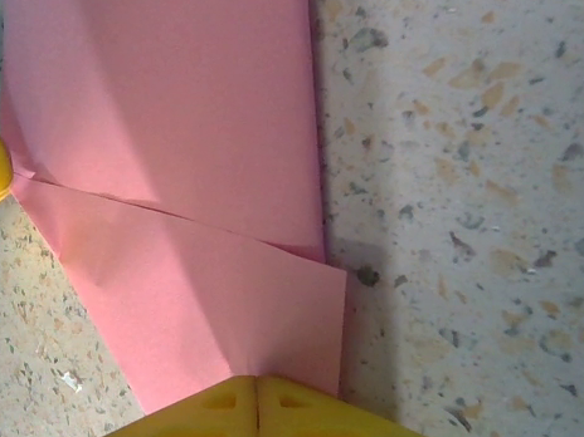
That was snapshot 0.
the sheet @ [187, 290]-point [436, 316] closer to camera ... Point [436, 316].
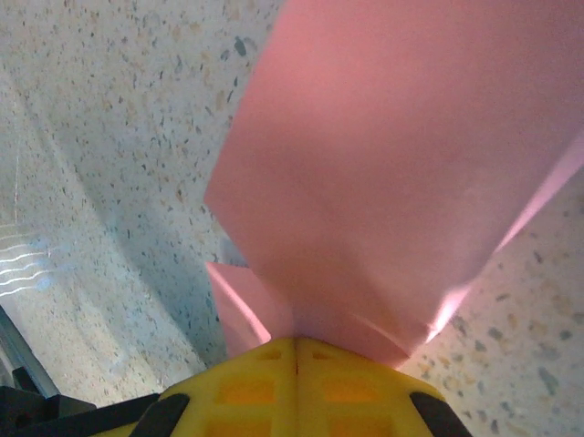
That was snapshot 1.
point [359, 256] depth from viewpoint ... 8 cm.
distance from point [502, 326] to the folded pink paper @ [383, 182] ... 3 cm.
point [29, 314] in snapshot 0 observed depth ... 14 cm.
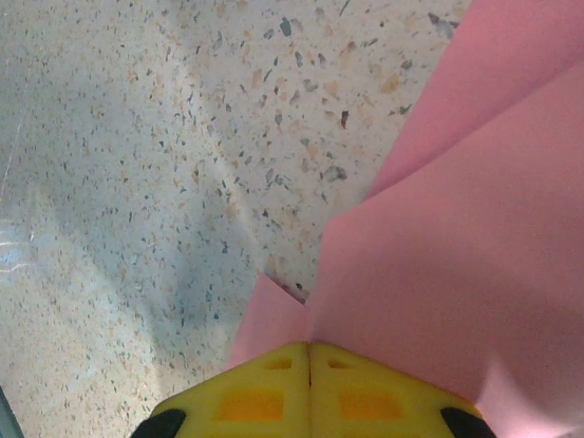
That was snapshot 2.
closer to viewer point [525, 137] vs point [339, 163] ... Point [525, 137].
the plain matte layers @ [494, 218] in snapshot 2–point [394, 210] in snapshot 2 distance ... 2 cm.
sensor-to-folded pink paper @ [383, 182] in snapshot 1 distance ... 7 cm.
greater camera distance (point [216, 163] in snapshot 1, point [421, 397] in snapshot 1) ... Point [216, 163] in snapshot 1.
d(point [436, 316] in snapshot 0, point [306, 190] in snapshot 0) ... 3 cm.
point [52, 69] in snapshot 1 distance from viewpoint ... 17 cm.
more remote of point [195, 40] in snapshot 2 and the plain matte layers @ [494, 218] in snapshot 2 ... Point [195, 40] in snapshot 2.
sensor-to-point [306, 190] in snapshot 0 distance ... 8 cm.
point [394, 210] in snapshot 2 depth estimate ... 8 cm.
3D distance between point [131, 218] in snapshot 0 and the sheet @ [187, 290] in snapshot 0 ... 2 cm.
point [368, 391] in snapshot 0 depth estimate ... 8 cm.
